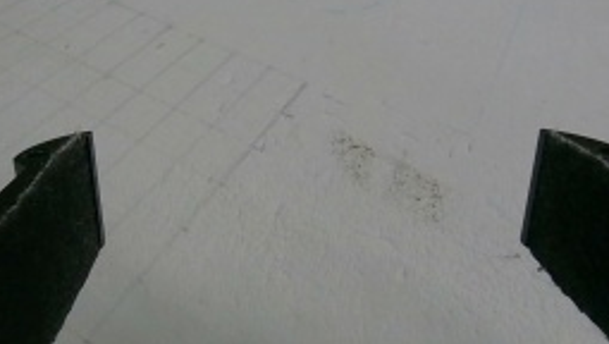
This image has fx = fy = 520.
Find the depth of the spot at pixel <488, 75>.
~26.2 centimeters.
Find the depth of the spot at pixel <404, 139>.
~22.4 centimeters.
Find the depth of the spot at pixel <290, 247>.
~18.1 centimeters.
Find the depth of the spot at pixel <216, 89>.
~22.8 centimeters.
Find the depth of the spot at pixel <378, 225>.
~19.2 centimeters.
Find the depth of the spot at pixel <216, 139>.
~20.9 centimeters.
